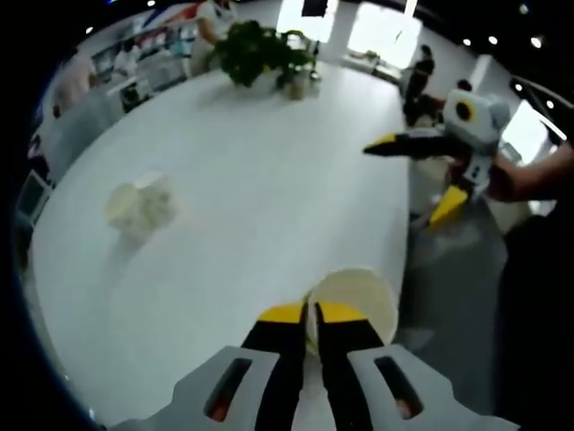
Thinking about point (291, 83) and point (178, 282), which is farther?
point (291, 83)

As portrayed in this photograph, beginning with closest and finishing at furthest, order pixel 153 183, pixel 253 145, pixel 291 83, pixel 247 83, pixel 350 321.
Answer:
pixel 350 321, pixel 153 183, pixel 253 145, pixel 247 83, pixel 291 83

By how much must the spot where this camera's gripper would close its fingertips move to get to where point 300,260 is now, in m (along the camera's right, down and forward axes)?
(-0.007, 0.006, 0.145)

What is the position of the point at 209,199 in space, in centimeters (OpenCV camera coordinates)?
(-17.0, -3.7, 30.2)

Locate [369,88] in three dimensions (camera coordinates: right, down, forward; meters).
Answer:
(0.399, -0.841, 0.952)

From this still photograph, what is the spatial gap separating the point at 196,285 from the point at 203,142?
1.129ft

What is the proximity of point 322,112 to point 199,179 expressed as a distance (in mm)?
449

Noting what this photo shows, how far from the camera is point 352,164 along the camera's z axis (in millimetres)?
415

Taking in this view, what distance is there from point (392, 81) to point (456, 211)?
326.1cm

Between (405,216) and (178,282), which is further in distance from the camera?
(405,216)

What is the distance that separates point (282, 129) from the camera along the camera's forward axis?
458mm

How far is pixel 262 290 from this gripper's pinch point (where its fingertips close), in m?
0.132

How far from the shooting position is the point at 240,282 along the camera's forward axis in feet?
0.778

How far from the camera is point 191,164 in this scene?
1.125 feet

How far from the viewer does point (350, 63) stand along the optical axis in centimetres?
228.6

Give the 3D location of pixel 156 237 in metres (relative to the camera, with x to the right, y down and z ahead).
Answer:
(-0.249, 0.027, 0.243)

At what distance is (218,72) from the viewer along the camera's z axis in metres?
0.833

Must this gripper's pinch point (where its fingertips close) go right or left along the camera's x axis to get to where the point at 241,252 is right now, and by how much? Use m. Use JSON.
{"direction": "left", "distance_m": 0.091}

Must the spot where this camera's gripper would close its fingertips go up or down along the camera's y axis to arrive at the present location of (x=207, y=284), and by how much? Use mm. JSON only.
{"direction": "down", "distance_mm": 35}

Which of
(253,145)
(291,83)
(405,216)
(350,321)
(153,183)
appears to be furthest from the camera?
(291,83)

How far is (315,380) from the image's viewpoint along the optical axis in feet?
0.583

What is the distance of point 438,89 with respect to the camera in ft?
8.761

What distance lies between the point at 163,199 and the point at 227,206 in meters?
0.111

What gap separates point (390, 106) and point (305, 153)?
731mm

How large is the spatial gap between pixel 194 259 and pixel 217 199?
0.112 meters

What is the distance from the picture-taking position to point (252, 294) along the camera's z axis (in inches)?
9.08

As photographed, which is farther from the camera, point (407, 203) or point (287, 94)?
point (287, 94)
